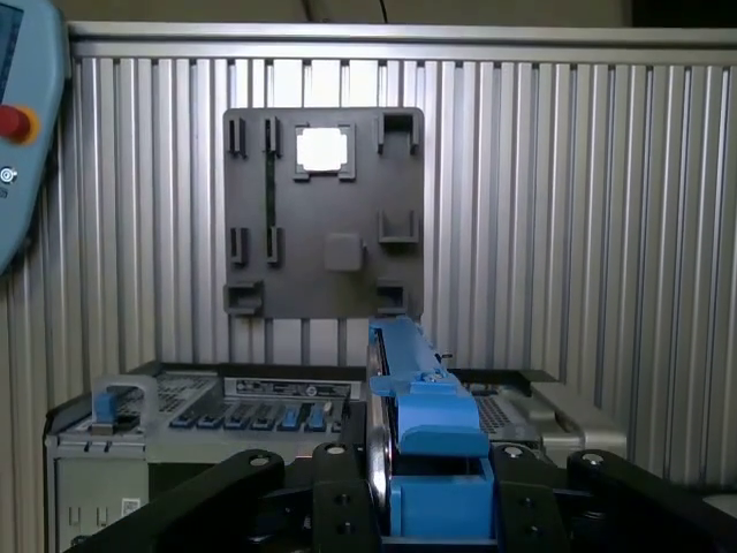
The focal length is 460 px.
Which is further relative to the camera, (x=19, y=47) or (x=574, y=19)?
(x=574, y=19)

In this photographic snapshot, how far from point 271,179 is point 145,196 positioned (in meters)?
0.14

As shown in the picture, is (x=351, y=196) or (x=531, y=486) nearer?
(x=531, y=486)

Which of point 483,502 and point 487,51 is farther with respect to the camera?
point 487,51

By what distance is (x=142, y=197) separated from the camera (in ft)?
1.56

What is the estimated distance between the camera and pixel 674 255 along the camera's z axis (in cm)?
47.9

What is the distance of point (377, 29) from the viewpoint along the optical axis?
471mm

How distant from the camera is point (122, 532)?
0.08 meters

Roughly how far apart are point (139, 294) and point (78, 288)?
0.07 meters

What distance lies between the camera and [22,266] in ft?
1.57

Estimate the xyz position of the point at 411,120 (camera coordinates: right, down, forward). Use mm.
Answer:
(44, -163, 456)

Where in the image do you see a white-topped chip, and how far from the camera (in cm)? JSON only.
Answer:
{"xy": [321, 149], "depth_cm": 45.7}

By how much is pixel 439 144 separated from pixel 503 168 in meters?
0.07

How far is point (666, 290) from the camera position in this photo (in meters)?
0.48

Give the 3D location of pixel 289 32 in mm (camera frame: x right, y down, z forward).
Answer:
(-81, -260, 471)

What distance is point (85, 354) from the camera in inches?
18.95

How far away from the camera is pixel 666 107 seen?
0.48 m

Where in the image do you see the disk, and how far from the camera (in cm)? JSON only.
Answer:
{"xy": [420, 416], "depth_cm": 11.4}

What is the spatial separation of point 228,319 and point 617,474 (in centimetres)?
42.9
